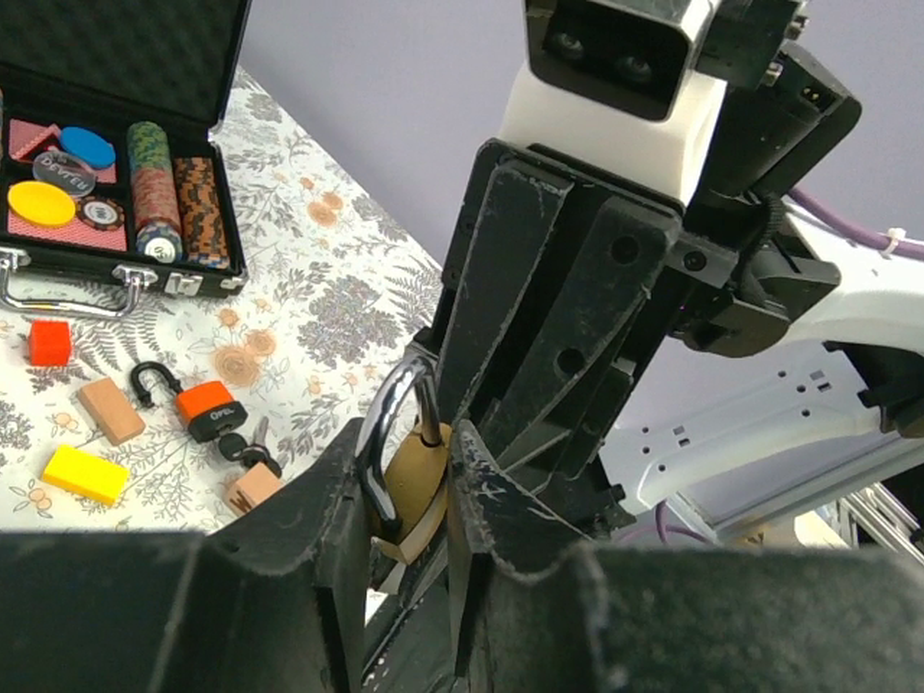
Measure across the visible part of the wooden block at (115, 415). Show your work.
Real size ~ 5.3 cm
Endpoints: (91, 383), (132, 438)
Apparent size = sqrt((132 - 91)**2 + (438 - 383)**2) = 69 px
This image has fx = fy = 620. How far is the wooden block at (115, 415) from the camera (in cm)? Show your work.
Depth = focal length * real size / apparent size = 620 * 5.3 / 69 = 47.6 cm
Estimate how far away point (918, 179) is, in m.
0.597
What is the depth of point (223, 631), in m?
0.038
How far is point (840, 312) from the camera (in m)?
0.322
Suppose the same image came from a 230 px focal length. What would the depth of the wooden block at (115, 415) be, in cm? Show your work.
Depth = focal length * real size / apparent size = 230 * 5.3 / 69 = 17.7 cm
